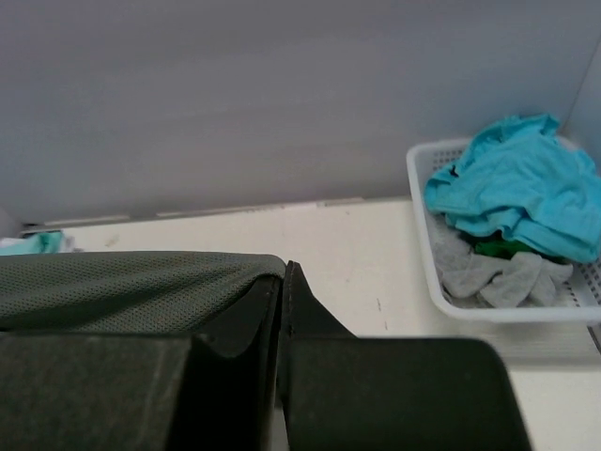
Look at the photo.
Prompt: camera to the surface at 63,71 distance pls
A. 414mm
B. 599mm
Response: B

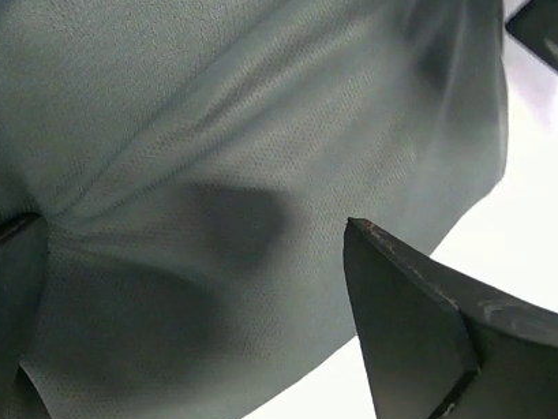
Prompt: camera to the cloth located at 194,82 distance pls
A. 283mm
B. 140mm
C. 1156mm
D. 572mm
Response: B

